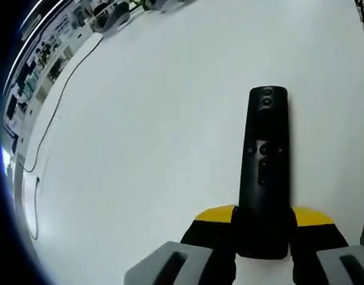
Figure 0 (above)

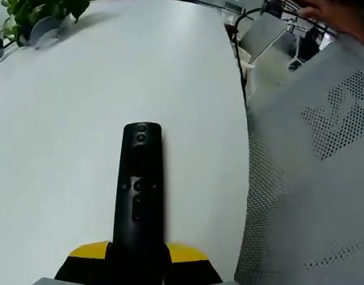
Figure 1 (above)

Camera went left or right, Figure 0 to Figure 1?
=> right
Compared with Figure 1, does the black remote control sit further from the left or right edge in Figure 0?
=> left
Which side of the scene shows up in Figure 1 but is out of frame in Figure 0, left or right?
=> right
